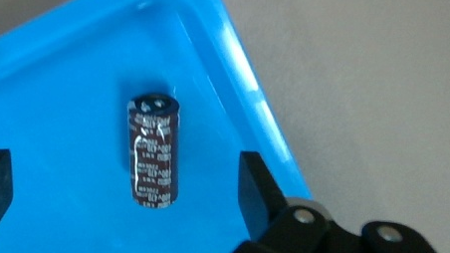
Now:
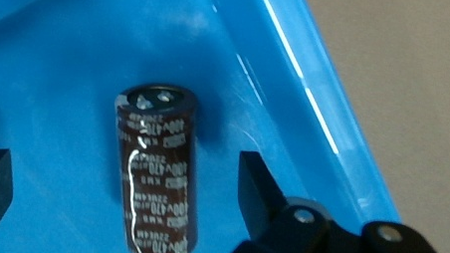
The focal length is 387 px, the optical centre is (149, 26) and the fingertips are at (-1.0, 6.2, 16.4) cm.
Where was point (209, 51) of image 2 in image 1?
[188, 73]
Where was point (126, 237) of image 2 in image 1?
[132, 190]
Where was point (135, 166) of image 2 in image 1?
[138, 146]
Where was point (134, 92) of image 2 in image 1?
[139, 99]
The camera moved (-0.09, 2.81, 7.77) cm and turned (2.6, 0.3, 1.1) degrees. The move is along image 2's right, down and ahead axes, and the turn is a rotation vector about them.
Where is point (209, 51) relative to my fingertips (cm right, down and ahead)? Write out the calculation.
In image 1: (188, 73)
Lens distortion: small
Without the rotation = (188, 73) rotated by (-2.6, -0.3, -1.1) degrees = (187, 90)
Shift in y = 90 − 51 = 39 px
Pixels from centre = 90 − 26 = 64 px
Depth = (focal length × move down − pixels from centre × move ahead) ÷ shift = (387 × 2.81 − 64 × 7.77) ÷ 39 = (1087.47 − 497.28) ÷ 39 = 590.19 ÷ 39 = 15.1 cm
Right of the camera = (x − centre x) × depth ÷ focal length = (209 − 149) × 15.1 ÷ 387 = 2.3 cm
Down from the camera = (y − centre y) × depth ÷ focal length = (51 − 26) × 15.1 ÷ 387 = 1.0 cm
From the fingertips = (right, down, depth) − fingertips = (2.3, 1.0, 15.1) − (-1.0, 6.2, 16.4) = (3.3, -5.2, -1.3) cm
Is that point where the fingertips would close? no
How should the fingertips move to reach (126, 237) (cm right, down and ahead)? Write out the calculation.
In image 1: (132, 190)
Lens distortion: small
Without the rotation = (132, 190) rotated by (-2.6, -0.3, -1.1) degrees = (133, 212)
Shift in y = 212 − 237 = -25 px
Pixels from centre = 212 − 26 = 186 px
Depth = (focal length × move down − pixels from centre × move ahead) ÷ shift = (387 × 2.81 − 186 × 7.77) ÷ (-25) = (1087.47 − 1445.22) ÷ (-25) = -357.75 ÷ (-25) = 14.3 cm
Right of the camera = (x − centre x) × depth ÷ focal length = (126 − 149) × 14.3 ÷ 387 = -0.8 cm
Down from the camera = (y − centre y) × depth ÷ focal length = (237 − 26) × 14.3 ÷ 387 = 7.8 cm
From the fingertips = (right, down, depth) − fingertips = (-0.8, 7.8, 14.3) − (-1.0, 6.2, 16.4) = (0.2, 1.6, -2.1) cm
Is that point where the fingertips would close? maybe
